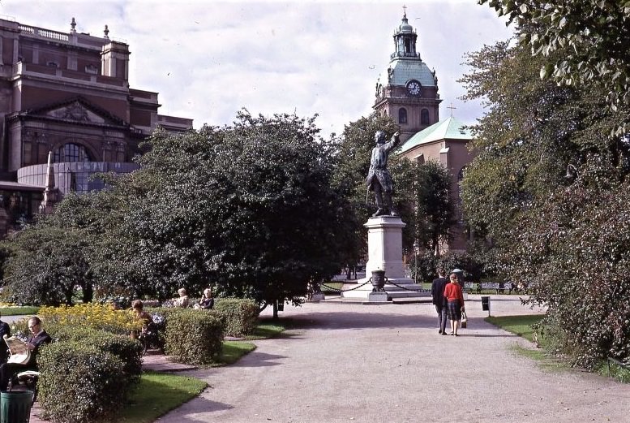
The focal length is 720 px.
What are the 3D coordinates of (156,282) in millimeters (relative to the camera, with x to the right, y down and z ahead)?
(-4676, 2110, 21172)

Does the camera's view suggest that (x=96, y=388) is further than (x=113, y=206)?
No

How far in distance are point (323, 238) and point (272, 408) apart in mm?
12305

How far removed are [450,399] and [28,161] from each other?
68.3 m

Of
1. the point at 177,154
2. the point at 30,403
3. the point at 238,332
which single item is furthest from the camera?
the point at 177,154

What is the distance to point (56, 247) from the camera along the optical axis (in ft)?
102

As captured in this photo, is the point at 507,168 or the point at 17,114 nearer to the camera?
the point at 507,168

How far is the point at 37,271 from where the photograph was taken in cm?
3045

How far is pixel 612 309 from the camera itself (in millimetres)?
11430

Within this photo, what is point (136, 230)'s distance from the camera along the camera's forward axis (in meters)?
22.0

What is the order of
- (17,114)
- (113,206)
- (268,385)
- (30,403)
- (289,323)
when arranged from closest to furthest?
(30,403) → (268,385) → (289,323) → (113,206) → (17,114)

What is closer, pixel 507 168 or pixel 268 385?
pixel 268 385

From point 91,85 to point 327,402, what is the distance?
2893 inches

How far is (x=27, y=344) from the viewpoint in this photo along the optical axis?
10.2 meters

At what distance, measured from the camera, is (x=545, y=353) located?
1448 centimetres

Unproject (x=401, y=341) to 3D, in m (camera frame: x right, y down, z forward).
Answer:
(2.07, 3.09, 17.08)

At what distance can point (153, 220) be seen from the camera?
21766 millimetres

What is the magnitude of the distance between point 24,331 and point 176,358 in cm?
329

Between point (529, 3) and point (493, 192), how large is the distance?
1524cm

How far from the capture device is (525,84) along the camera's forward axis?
73.5 ft

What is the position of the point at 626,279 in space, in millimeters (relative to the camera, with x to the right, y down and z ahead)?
(4968, 1087, 11422)

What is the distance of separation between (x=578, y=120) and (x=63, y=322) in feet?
52.5

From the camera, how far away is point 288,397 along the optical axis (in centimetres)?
1053
